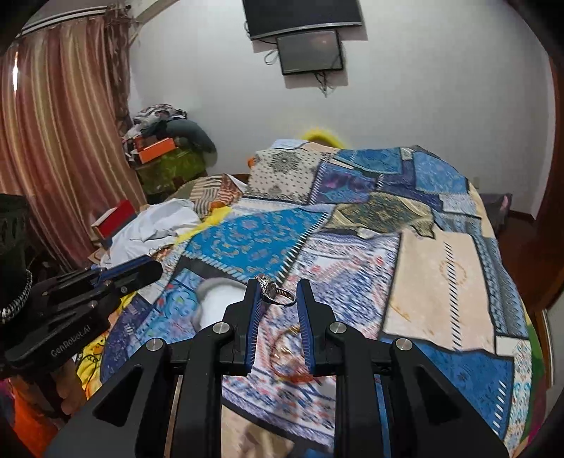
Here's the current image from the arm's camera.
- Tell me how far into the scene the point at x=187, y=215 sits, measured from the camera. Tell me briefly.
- Maybe 935 millimeters.
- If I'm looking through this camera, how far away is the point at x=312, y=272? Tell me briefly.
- Roughly 336 millimeters from the viewpoint.
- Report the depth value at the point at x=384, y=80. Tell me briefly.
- Close to 972 millimeters.
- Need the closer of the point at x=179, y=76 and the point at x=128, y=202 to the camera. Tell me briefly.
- Should be the point at x=128, y=202.
